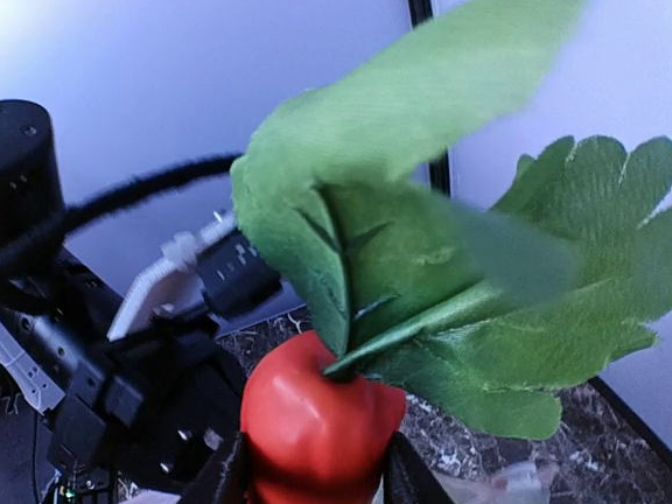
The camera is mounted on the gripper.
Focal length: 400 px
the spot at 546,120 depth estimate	47.6 centimetres
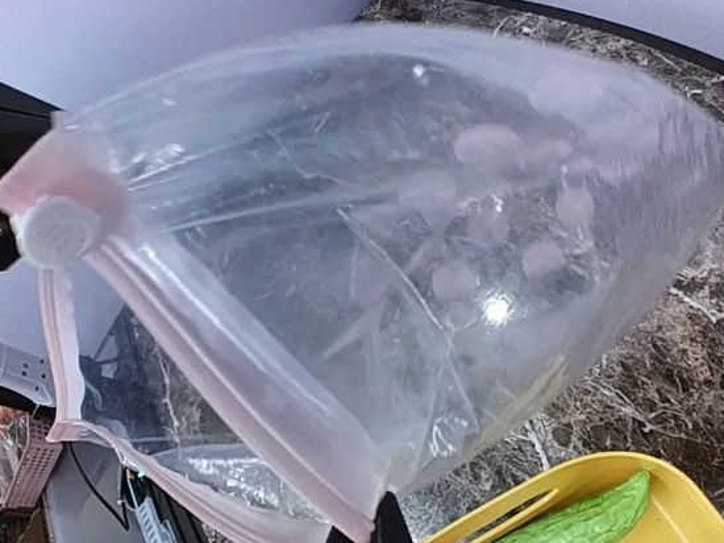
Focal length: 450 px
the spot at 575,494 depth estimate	23.0 centimetres
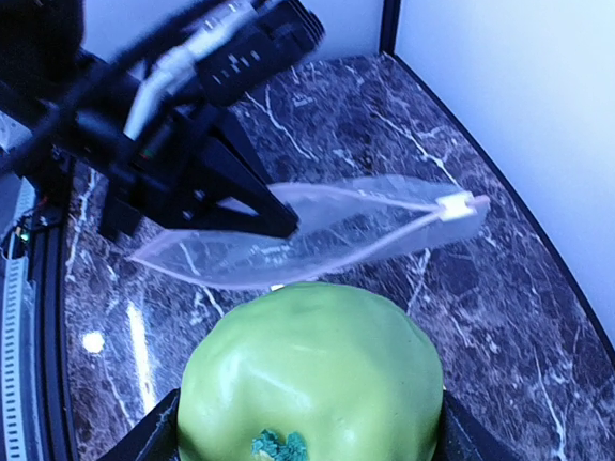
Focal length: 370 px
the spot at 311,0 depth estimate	66.5 centimetres
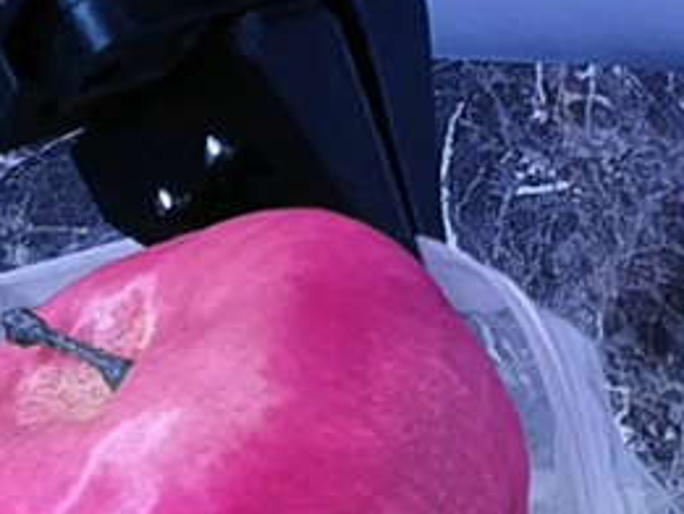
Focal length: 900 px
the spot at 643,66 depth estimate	66.9 centimetres
